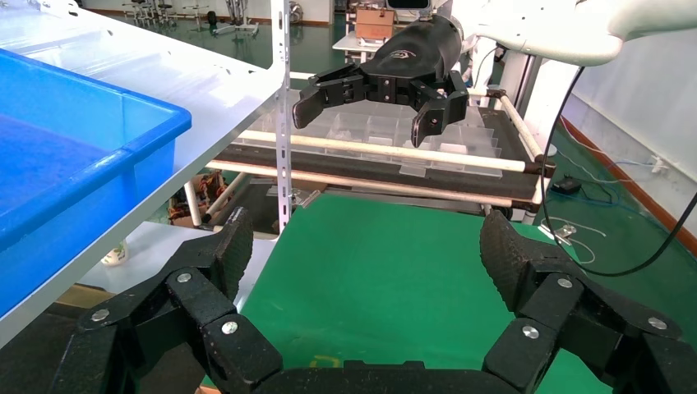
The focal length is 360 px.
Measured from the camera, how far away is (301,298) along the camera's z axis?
0.595 metres

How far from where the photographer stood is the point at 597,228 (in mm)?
2294

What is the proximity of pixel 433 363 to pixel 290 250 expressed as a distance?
1.065 feet

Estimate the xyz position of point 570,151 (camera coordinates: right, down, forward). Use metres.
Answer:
(1.988, -0.449, 3.187)

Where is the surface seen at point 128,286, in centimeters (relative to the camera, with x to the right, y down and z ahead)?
(-45.2, 17.6, 72.7)

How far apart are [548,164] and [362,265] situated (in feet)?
2.022

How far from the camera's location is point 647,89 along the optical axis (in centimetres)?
257.7

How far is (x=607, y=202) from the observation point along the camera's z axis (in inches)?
100.31

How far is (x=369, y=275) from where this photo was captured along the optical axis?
2.132 feet

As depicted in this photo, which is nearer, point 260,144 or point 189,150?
point 189,150

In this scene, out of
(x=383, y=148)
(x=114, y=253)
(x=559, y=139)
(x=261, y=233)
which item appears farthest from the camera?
(x=559, y=139)

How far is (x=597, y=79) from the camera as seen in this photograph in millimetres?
3096

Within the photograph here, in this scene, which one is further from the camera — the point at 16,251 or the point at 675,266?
the point at 675,266

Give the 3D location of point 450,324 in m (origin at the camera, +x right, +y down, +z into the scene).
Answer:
(0.161, 0.198, 0.571)

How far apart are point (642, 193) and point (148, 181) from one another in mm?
3164

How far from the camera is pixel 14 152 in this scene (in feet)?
1.130

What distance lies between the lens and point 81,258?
0.259m

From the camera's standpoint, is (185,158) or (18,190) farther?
(185,158)

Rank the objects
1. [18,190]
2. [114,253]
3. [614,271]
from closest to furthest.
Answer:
[18,190]
[114,253]
[614,271]

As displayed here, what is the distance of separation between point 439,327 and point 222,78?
21.30 inches

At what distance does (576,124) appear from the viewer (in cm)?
332.7

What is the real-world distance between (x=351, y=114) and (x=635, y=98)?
2.612 meters

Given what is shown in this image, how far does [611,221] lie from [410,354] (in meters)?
2.486
